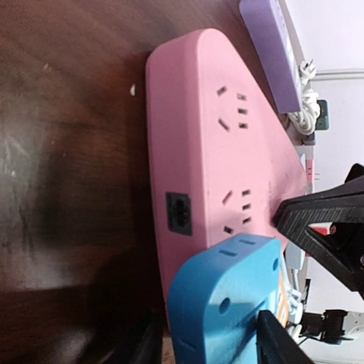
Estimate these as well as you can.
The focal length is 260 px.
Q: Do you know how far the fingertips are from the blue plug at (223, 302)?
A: 26 millimeters
